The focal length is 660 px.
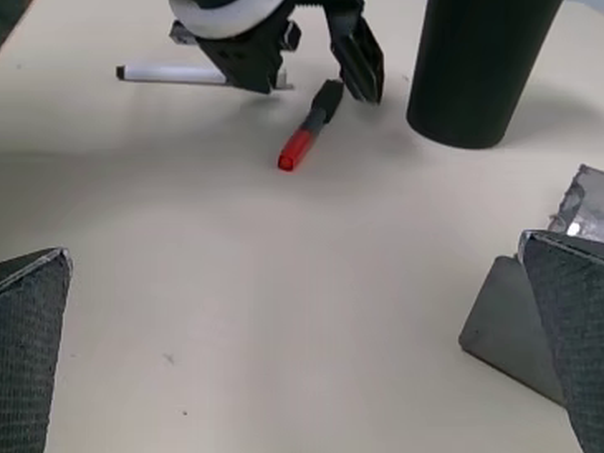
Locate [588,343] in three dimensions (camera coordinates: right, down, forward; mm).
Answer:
(37, 15, 89)

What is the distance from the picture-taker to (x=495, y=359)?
0.234 meters

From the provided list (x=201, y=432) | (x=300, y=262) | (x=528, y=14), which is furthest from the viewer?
(x=528, y=14)

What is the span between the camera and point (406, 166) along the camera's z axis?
36.4 cm

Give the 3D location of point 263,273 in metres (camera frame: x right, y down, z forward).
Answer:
(-0.016, 0.019, 0.264)

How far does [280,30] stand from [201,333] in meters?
0.168

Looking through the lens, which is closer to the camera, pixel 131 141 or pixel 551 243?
pixel 551 243

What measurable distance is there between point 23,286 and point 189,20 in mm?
247

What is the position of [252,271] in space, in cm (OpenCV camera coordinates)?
(-2.0, 1.8, 26.4)

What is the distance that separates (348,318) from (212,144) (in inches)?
5.74

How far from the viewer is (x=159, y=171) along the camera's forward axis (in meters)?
0.319

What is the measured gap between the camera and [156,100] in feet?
1.284

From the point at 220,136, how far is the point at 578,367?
0.290 m

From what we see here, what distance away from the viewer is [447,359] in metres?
0.237

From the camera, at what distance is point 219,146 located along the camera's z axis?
1.152 feet

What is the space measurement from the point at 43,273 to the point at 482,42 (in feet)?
1.044

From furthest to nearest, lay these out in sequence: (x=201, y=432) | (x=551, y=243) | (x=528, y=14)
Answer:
1. (x=528, y=14)
2. (x=201, y=432)
3. (x=551, y=243)

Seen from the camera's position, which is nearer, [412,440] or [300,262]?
[412,440]

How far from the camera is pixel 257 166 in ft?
1.111

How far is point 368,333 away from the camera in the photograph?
24.3cm

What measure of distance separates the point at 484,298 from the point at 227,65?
0.605ft

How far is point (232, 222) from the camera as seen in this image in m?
0.291

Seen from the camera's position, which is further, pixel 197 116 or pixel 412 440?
pixel 197 116
